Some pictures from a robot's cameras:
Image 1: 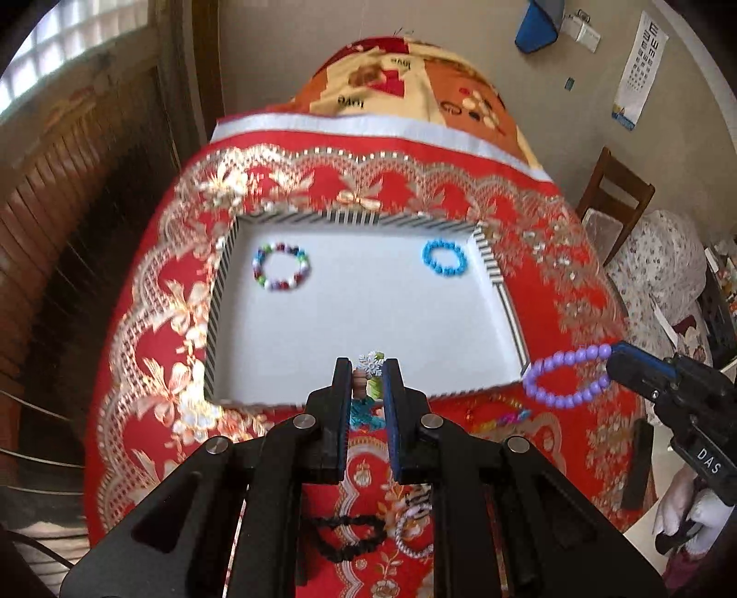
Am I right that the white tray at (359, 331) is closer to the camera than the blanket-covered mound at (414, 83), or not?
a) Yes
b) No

a)

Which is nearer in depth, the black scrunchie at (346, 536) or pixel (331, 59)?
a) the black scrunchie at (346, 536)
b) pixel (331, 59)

a)

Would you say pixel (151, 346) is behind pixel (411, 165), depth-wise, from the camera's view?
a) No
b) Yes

a)

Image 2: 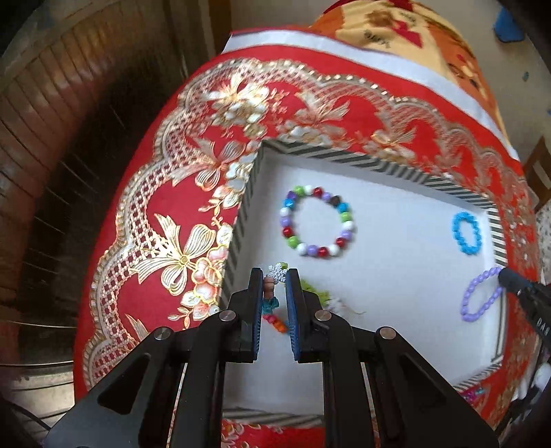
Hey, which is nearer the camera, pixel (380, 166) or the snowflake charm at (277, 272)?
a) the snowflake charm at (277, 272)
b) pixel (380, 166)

a)

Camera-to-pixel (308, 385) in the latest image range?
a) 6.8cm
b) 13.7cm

b)

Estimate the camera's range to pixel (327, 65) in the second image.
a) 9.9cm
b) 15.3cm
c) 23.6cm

c)

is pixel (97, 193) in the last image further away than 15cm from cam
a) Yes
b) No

a)

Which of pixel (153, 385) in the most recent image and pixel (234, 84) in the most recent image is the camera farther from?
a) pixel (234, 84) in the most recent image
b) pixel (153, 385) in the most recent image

a)

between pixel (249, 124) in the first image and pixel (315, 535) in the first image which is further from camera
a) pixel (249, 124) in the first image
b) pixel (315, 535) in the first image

a)

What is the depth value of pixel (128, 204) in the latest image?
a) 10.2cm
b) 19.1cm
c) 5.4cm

b)

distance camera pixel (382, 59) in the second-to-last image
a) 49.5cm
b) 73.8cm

a)

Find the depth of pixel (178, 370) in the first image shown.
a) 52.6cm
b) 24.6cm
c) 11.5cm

b)

